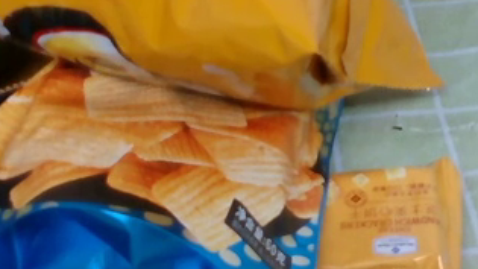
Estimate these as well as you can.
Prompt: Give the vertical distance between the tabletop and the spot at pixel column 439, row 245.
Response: Its height is 2.6 centimetres.

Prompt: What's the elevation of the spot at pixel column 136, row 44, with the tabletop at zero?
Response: It's 10.6 centimetres up.

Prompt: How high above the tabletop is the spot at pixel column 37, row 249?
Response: Its height is 4.9 centimetres.

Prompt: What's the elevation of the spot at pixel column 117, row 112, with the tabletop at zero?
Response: It's 7.0 centimetres up.

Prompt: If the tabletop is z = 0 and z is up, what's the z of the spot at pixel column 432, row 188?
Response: Its height is 2.6 centimetres.

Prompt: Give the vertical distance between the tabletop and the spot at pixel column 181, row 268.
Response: It's 4.7 centimetres up.

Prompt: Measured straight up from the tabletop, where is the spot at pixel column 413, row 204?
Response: Its height is 2.7 centimetres.

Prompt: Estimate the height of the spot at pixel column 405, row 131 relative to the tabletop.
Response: Its height is 0.0 centimetres.

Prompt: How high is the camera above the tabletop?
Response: The camera is at 26.8 centimetres.

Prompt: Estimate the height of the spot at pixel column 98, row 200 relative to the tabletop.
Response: It's 7.5 centimetres up.

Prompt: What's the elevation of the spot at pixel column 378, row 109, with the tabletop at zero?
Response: Its height is 0.0 centimetres.

